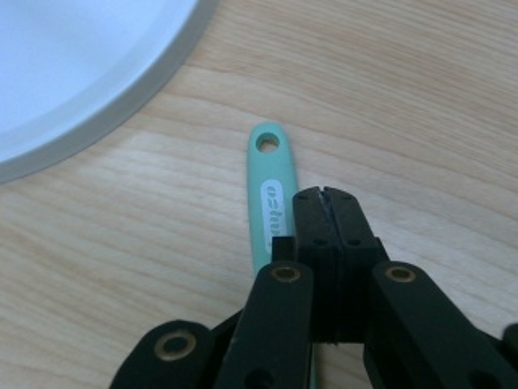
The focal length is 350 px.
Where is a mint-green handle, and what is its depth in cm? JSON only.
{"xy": [271, 195], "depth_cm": 9.6}
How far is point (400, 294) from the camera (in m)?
0.07
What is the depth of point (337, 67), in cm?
13.6
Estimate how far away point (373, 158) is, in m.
0.12
